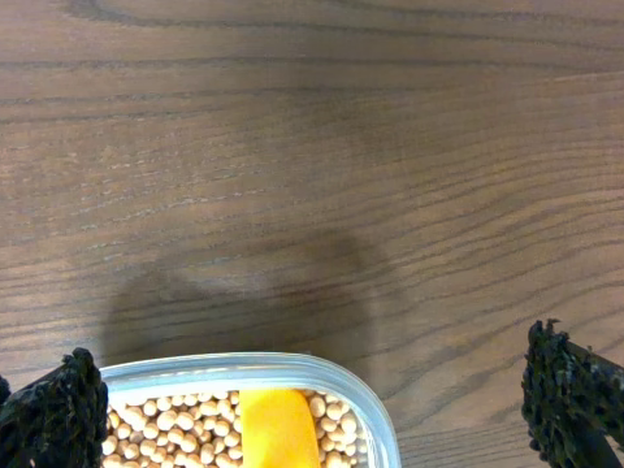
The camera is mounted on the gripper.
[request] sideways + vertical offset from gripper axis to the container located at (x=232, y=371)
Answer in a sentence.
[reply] You'd move 2.7 cm left and 4.5 cm down.
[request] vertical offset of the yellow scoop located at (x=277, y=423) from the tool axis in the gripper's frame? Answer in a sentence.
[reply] You'd move 7.0 cm down.
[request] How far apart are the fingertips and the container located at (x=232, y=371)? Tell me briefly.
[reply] 7.5 cm from the fingertips.
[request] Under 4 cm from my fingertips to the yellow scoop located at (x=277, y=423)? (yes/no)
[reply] No.
